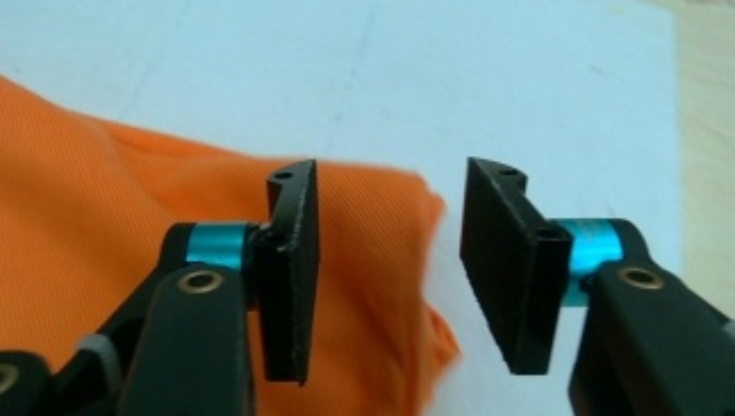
The range from the camera to the orange cloth at x=42, y=185 is 5.3 inches.
Along the camera's viewing axis, pixel x=269, y=1 is 8.0 inches out.
Comparing how far pixel x=413, y=85 and pixel x=153, y=164 are from the camera, the nearer is pixel x=153, y=164.
Comparing how far pixel x=581, y=262 and pixel x=481, y=317 are from the camera, the nearer is pixel x=581, y=262.
Measured in 3D, the distance from the orange cloth at x=42, y=185 to pixel x=524, y=339 is 5.2 inches.
Pixel x=80, y=130 sits 5.9 inches from the camera.
